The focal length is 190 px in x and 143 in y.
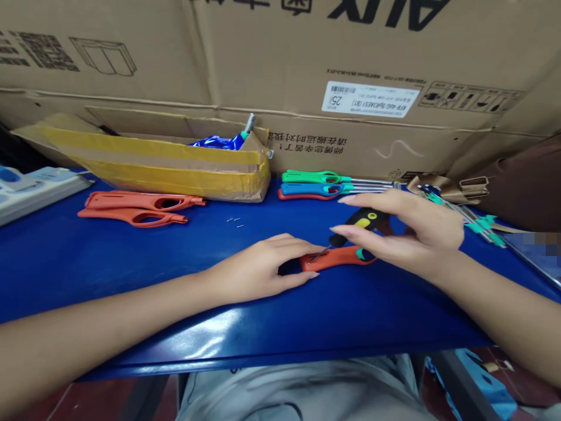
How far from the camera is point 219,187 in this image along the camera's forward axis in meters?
0.313

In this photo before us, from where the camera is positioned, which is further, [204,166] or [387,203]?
[204,166]

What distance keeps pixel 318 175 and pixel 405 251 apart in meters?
0.300

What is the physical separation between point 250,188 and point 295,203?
0.105 meters

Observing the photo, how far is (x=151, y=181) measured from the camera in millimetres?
314

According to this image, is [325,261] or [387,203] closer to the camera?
[387,203]

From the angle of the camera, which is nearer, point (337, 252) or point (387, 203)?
point (387, 203)

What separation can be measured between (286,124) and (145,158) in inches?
8.85

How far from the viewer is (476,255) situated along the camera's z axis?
32.2 cm

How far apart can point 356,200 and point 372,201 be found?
0.013 meters

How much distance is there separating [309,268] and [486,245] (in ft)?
1.158

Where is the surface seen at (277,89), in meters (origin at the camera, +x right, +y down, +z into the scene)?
(-0.003, -0.233, 0.274)

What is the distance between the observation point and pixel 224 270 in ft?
0.693

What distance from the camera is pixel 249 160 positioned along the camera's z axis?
26.2cm

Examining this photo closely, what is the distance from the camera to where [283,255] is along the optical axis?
0.208 meters

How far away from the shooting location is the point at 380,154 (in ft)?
1.242

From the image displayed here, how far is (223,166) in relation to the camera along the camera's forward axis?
271 millimetres

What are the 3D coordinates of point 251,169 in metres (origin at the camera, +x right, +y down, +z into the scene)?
(-0.041, -0.079, 0.280)

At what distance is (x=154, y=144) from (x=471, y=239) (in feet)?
1.870

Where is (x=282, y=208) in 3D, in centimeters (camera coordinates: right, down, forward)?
(0.6, -0.4, 36.7)

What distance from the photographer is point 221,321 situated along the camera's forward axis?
21.9 centimetres
